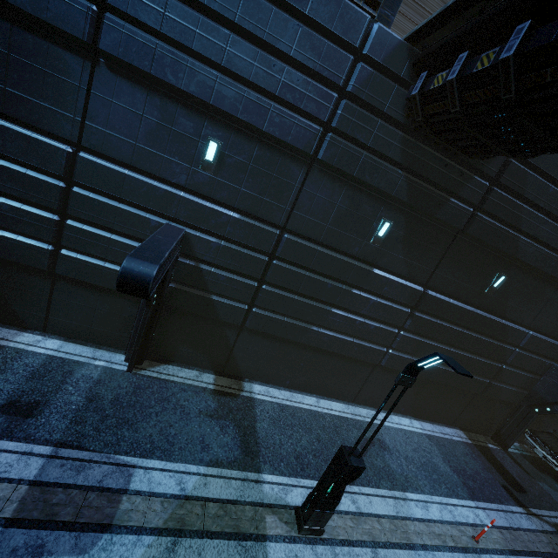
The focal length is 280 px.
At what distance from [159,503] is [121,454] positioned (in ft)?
4.87

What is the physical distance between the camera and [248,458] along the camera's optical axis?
801cm

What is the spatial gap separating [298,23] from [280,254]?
6001 mm

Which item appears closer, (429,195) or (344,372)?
(429,195)

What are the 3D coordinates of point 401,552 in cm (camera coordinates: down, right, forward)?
(721, 323, 736)

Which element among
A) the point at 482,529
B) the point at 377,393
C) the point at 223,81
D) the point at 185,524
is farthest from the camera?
the point at 377,393

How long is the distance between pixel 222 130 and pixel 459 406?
15.8m

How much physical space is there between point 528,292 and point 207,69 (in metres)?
14.3

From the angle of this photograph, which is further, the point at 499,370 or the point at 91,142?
the point at 499,370

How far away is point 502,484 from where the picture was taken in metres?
11.6

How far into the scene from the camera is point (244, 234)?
28.5 ft

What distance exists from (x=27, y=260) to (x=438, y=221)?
13003 mm

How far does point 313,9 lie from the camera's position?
6.91 m

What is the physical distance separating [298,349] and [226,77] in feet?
29.6

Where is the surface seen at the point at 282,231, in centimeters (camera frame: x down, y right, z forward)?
(-158, 13, 926)

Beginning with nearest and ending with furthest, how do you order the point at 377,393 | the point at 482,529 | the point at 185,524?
1. the point at 185,524
2. the point at 482,529
3. the point at 377,393

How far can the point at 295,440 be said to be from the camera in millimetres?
9250

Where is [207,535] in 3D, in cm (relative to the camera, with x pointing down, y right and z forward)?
(552, -155, 600)

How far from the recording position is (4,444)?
5996 mm

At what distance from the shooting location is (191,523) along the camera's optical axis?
19.8 ft

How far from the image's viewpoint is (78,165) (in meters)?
7.34

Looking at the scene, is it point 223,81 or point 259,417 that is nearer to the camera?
point 223,81

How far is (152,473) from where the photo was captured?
6629 millimetres
